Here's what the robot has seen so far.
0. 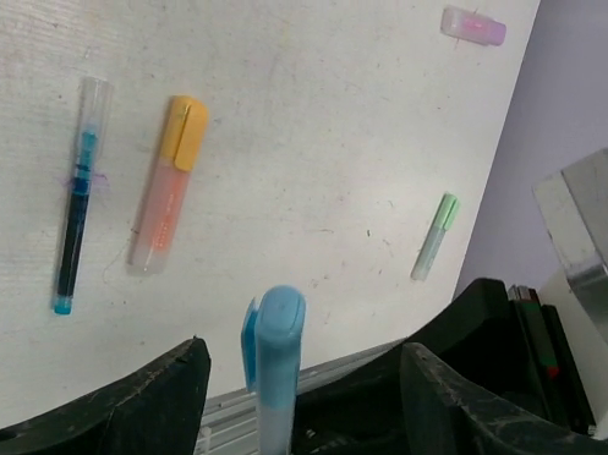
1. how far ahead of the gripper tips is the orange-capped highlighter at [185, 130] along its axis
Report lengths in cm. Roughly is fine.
19 centimetres
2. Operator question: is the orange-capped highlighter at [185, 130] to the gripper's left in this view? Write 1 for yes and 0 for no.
1
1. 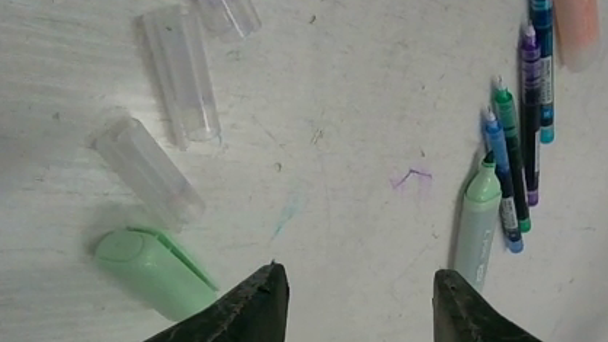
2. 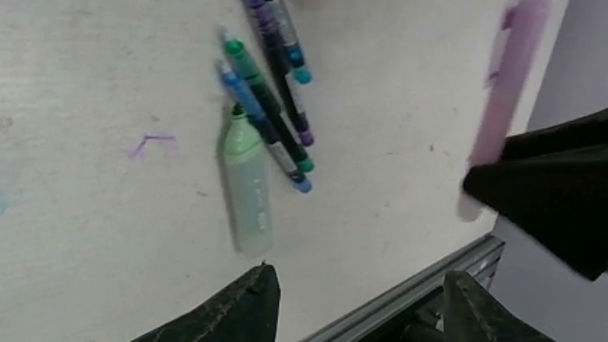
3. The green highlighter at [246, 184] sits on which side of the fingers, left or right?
left
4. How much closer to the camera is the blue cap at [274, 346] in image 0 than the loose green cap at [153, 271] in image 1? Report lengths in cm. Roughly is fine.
4 centimetres
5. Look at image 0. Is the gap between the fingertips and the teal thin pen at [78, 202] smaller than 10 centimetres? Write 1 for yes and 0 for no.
0
